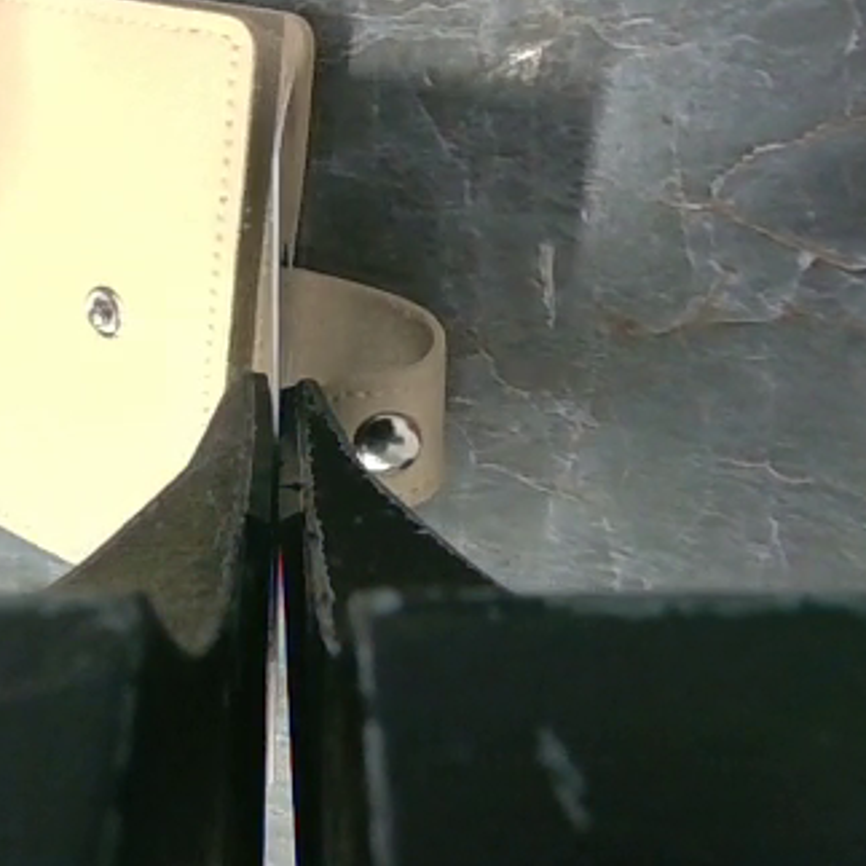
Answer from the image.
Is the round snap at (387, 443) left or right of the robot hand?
right
